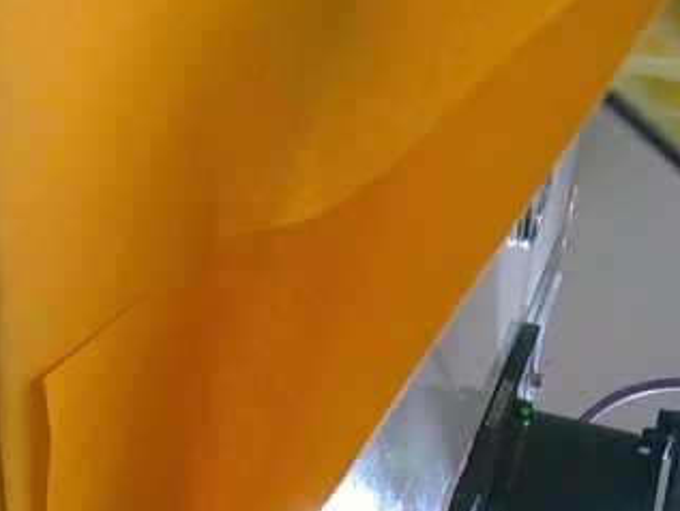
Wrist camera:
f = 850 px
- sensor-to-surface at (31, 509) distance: 67mm
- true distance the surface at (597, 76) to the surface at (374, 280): 26mm
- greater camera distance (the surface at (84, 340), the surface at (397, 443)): the surface at (397, 443)
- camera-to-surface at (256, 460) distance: 86mm
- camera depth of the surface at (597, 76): 76mm
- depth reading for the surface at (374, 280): 81mm
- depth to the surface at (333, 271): 82mm
